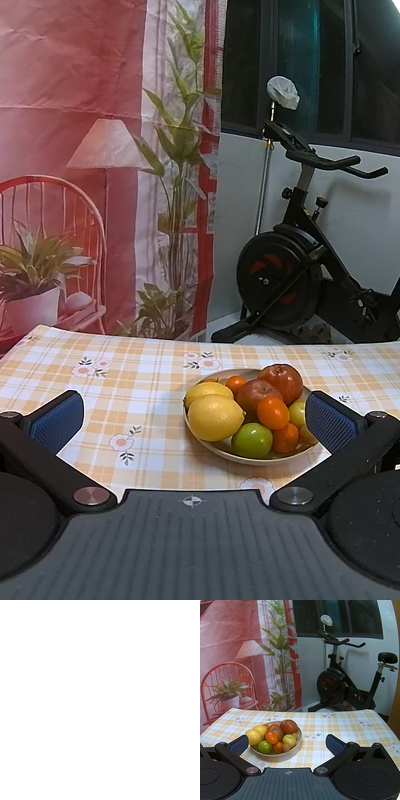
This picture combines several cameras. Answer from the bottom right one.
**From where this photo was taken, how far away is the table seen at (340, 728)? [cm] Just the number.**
45.1

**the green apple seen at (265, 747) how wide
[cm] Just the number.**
4.7

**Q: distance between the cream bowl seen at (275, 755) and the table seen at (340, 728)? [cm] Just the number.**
28.7

